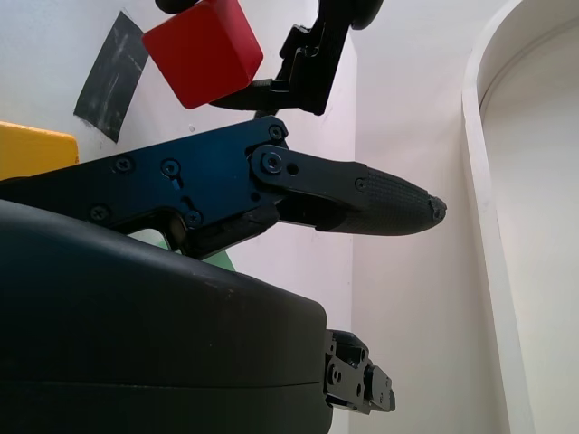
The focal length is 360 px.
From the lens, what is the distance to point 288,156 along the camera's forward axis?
9.4cm

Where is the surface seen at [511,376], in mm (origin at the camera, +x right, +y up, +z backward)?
(320, -238, -526)

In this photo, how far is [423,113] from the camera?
0.843 m

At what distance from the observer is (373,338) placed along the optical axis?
686mm

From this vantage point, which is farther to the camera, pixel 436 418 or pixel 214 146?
pixel 436 418

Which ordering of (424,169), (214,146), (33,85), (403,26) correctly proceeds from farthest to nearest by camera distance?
(403,26) > (424,169) > (33,85) > (214,146)

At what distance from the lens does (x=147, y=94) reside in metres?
0.242

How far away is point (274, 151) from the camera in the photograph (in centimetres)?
9.2

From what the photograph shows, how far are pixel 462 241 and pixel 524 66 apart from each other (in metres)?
0.477

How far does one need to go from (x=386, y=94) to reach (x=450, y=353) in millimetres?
603

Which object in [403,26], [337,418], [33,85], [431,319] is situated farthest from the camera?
[403,26]

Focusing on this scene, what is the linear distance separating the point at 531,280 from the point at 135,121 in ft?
2.441

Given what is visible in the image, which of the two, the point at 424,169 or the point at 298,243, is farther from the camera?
the point at 424,169

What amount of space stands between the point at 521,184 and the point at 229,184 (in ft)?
2.725

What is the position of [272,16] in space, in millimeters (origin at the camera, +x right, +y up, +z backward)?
(-31, 259, -454)

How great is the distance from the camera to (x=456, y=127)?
818 mm

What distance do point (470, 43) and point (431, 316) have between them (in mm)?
664

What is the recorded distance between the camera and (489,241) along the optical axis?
0.628 m

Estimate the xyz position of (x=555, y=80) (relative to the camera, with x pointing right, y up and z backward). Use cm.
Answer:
(58.9, 31.3, -80.4)

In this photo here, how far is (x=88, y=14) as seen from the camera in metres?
0.203

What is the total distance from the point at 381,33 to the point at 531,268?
0.674m

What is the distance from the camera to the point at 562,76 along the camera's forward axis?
0.802m

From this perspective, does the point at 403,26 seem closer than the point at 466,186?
No
